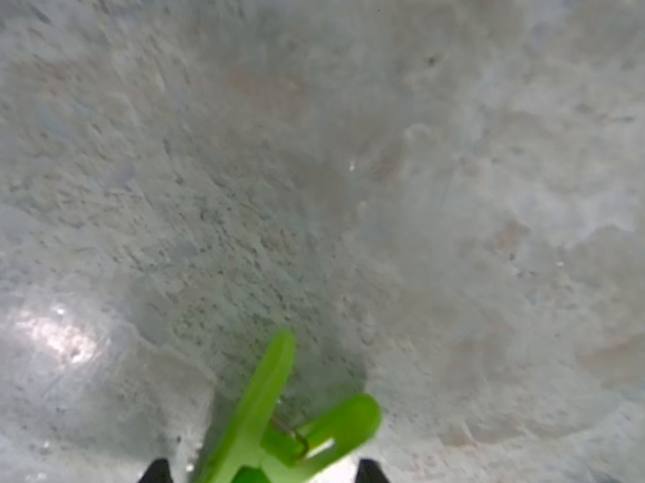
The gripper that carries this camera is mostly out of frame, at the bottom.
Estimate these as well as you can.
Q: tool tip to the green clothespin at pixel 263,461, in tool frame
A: Head 0.0 cm to the right, 0.2 cm up and 0.1 cm forward.
